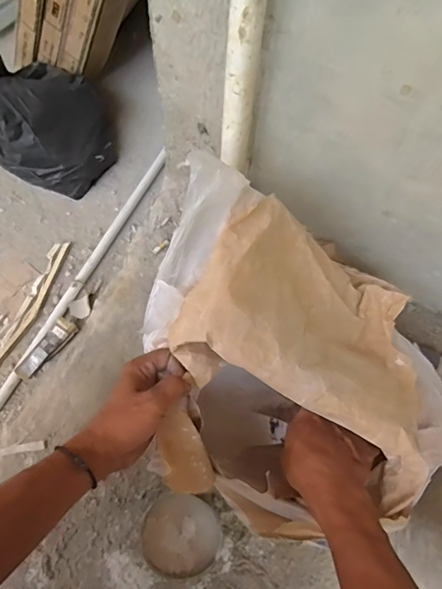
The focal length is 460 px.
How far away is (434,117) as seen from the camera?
0.48 meters

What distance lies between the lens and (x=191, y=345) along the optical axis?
0.47m

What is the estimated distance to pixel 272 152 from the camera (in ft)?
2.02

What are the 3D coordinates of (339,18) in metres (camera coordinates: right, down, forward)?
(0.104, -0.245, 0.446)

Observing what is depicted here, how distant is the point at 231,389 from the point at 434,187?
366mm

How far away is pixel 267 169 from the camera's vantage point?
2.118 ft

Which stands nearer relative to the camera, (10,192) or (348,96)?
(348,96)

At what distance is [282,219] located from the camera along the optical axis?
51.2cm

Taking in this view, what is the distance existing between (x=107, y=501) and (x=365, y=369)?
1.282ft

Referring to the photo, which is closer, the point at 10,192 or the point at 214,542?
the point at 214,542

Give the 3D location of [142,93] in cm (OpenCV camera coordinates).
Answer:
(-16.1, -40.0, 96.1)

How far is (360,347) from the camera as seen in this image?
561mm

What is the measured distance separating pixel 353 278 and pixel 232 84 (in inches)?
10.91

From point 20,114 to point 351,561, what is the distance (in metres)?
0.75

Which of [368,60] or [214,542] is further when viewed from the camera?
[214,542]

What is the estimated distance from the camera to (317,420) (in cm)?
48.7

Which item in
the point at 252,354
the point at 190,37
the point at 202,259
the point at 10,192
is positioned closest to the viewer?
the point at 252,354

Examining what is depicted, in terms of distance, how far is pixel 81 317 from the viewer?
0.74m

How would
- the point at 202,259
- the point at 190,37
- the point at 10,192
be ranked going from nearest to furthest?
the point at 202,259 < the point at 190,37 < the point at 10,192

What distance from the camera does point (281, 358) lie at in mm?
437

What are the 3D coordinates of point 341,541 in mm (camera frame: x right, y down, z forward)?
(102, 211, 382)

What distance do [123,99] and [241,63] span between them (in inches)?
22.22

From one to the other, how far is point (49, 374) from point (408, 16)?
0.62 metres
